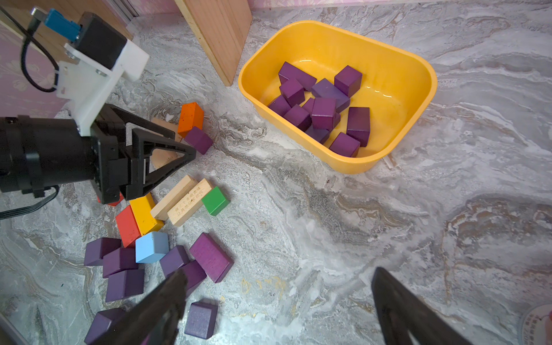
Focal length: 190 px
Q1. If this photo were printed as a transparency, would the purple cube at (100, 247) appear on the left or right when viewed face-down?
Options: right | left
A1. right

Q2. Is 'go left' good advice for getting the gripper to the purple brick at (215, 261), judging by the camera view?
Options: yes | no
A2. yes

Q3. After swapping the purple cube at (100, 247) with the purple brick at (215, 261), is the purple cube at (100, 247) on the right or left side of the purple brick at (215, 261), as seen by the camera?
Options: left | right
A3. right

